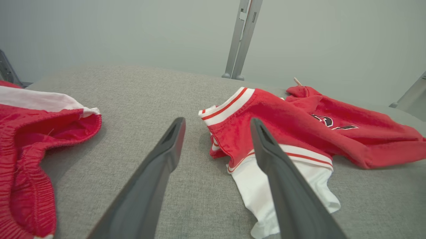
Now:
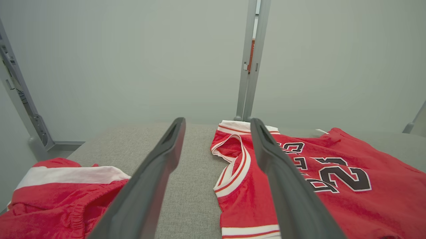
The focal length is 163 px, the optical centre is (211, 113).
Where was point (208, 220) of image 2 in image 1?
hidden
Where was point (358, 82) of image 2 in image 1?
[356, 52]
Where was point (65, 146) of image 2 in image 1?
hidden
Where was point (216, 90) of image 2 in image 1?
[205, 39]
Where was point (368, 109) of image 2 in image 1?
[359, 83]
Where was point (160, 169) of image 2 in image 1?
on the gripper
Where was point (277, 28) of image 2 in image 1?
out of view
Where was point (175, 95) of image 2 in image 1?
[158, 40]
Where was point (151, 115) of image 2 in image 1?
[130, 61]
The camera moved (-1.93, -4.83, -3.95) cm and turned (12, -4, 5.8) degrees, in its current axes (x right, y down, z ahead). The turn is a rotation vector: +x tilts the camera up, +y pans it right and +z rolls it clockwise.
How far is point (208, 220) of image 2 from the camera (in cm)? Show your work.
Same point in image 1: hidden, so can't triangulate
Estimated depth ≈ 23.0 cm
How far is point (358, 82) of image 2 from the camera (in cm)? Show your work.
Same point in image 1: (356, 52)
Lens distortion: too large to triangulate
Estimated depth ≈ 73.1 cm
